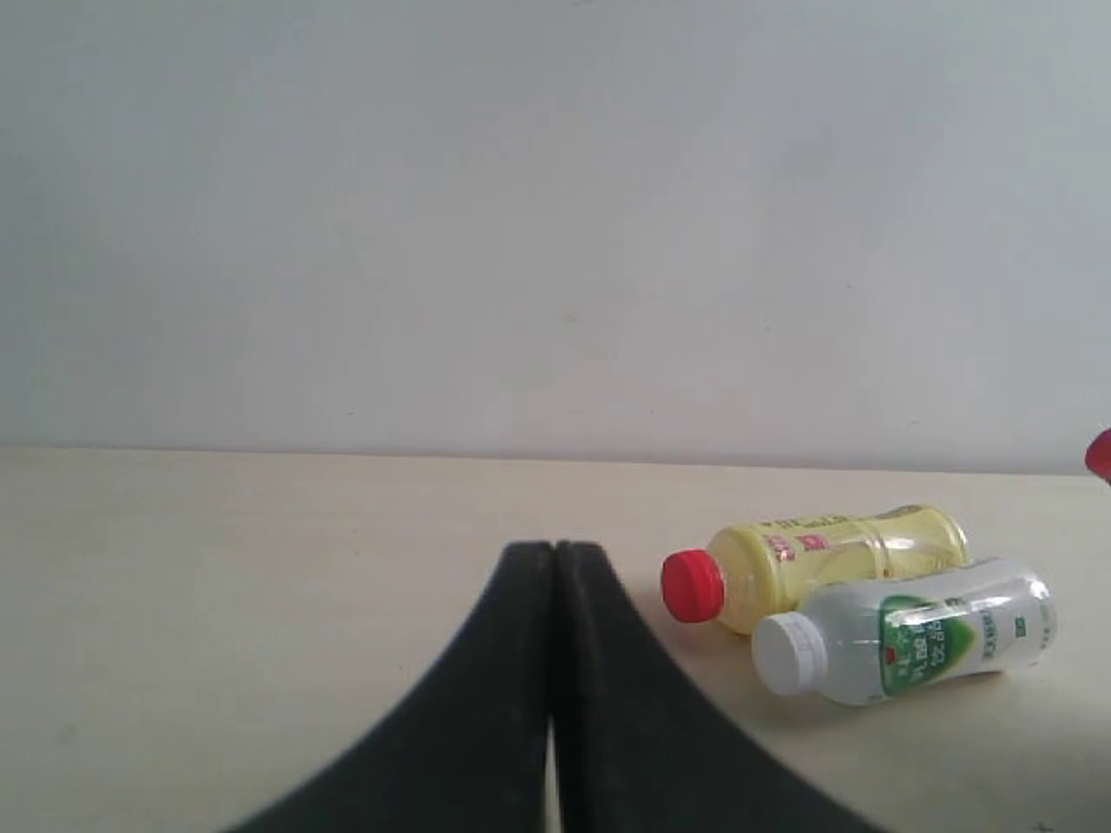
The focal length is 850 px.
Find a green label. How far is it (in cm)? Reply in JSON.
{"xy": [924, 634], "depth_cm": 44.7}
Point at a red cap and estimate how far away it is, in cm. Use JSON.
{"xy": [691, 585], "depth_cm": 49.1}
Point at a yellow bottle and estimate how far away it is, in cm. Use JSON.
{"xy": [754, 573], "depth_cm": 48.9}
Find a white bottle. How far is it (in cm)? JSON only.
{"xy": [865, 642], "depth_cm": 43.6}
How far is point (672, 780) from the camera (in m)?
0.065
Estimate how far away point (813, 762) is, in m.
0.423
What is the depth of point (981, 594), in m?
0.475
